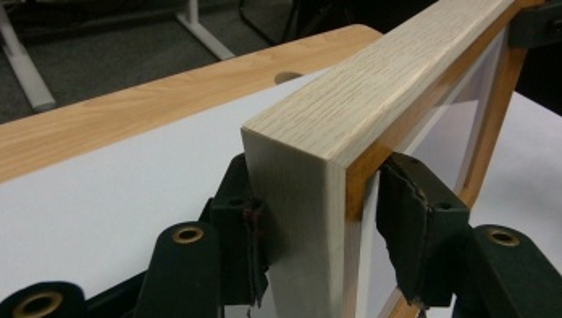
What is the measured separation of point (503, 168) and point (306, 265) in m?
0.368

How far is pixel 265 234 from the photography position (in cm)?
8.9

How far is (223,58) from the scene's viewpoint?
157.5 centimetres

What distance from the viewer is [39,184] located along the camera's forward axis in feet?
0.915

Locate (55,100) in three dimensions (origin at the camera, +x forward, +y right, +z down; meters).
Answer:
(1.287, -0.810, -0.209)

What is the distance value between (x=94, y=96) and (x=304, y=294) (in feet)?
4.784

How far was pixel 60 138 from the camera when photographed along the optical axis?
342 millimetres

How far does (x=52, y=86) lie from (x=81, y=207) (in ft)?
4.340

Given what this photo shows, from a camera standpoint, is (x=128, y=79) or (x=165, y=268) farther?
(x=128, y=79)

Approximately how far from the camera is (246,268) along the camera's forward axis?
81 millimetres

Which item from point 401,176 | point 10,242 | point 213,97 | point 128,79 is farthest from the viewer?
point 128,79

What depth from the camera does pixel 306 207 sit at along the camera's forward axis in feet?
0.249

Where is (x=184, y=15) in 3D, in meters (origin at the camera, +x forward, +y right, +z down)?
(1.823, -0.489, -0.734)

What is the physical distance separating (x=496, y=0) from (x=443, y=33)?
0.216 feet

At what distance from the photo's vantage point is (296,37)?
1617 millimetres

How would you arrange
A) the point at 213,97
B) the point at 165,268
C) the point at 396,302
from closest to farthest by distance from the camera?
the point at 165,268 < the point at 396,302 < the point at 213,97

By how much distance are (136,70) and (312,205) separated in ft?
5.207

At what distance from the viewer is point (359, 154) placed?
3.01 inches

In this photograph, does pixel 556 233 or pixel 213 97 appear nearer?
pixel 556 233

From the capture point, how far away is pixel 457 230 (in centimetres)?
7.1

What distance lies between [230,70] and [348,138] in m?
0.418

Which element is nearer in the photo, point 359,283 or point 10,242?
point 359,283

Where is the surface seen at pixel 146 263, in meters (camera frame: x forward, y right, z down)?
(0.243, -0.093, 0.073)
